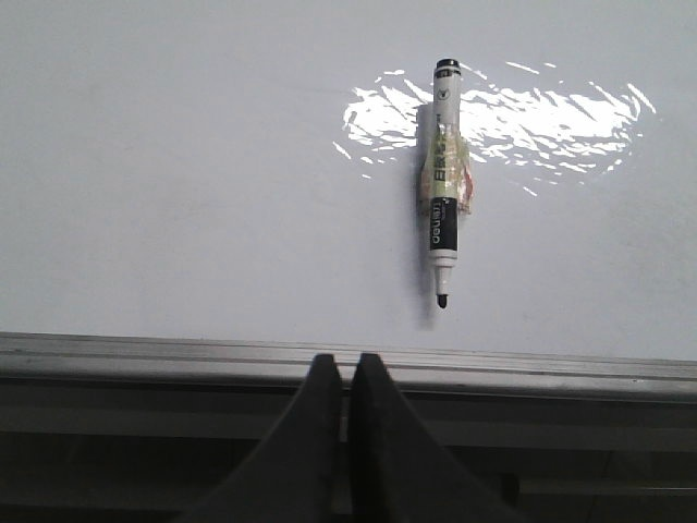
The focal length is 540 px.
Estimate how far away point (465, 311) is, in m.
0.298
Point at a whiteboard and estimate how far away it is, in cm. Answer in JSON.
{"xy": [211, 160], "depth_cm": 30.9}
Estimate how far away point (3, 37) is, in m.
0.318
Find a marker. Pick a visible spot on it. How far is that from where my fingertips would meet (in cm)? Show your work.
Where the fingertips would meet: pixel (347, 392), depth ≈ 11.6 cm
Marker: pixel (447, 162), depth ≈ 29.2 cm
Ahead = object depth - fingertip depth = 29.2 - 11.6 = 17.6 cm
Right of the fingertips ≈ 5.4 cm
Down from the fingertips ≈ -7.5 cm
Total distance = √(ahead² + right² + down²) = √(17.6² + 5.4² + (-7.5)²) = 19.9 cm
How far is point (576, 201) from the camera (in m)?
0.323
